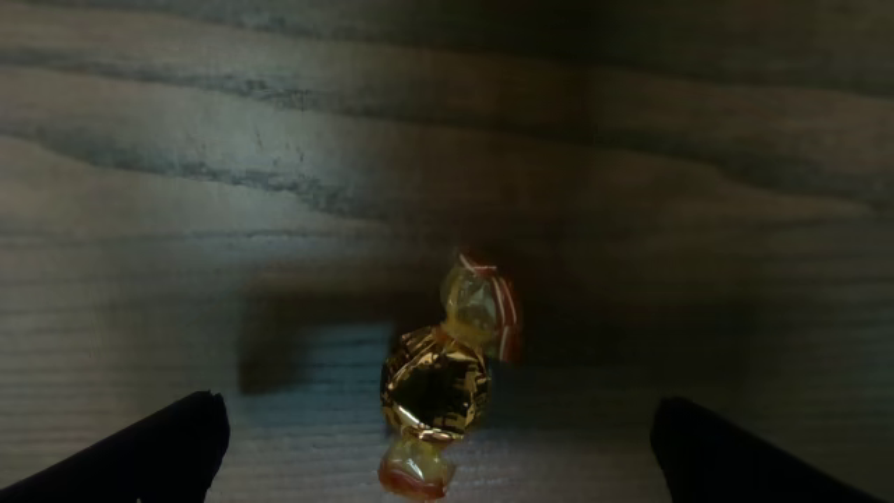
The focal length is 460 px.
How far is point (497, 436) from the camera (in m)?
0.11
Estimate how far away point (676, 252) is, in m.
0.10
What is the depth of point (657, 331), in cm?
10.4
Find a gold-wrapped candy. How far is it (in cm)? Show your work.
Position in the image: (436, 377)
Opposite edges: (392, 352), (487, 402)
Apparent size = √((487 − 392)² + (402 − 352)²) = 107 px
Actual size ≈ 2.3 cm
Distance = focal length × actual size / apparent size = 460 × 2.3 / 107 = 9.9 cm
